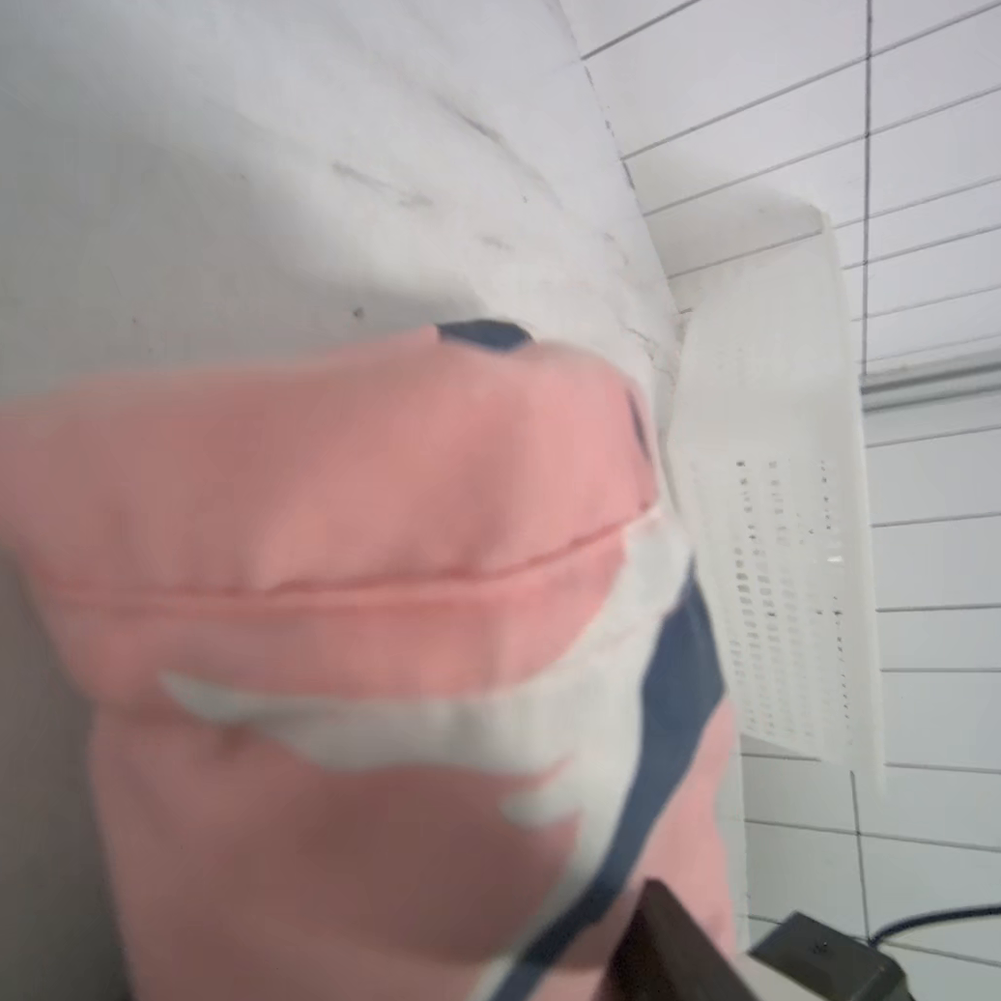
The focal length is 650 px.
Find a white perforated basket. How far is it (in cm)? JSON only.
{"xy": [765, 442], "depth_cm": 38.7}
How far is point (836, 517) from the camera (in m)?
0.37
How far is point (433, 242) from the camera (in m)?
0.18
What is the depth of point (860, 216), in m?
0.47
